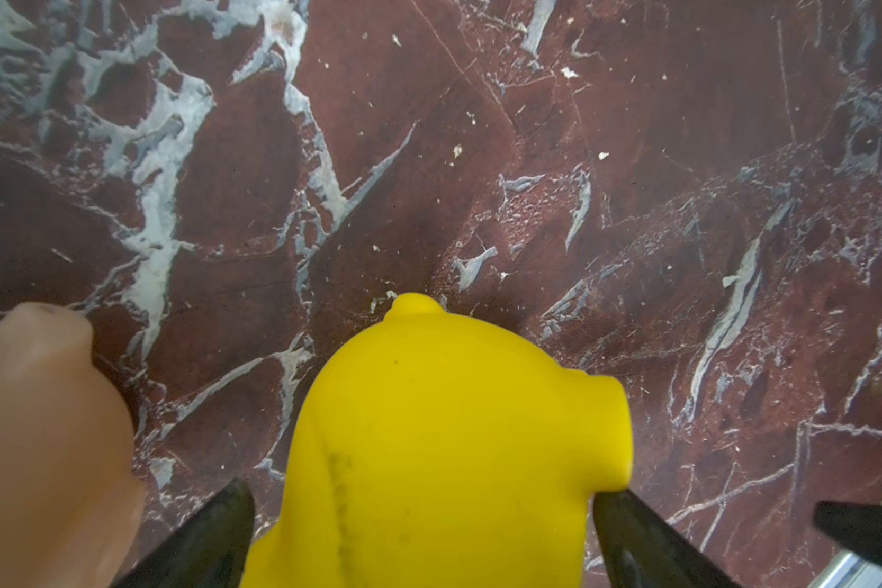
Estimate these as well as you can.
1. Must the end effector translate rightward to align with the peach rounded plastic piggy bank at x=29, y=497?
No
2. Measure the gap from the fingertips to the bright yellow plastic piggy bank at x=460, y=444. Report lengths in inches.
Around 0.8 inches, I'd say.
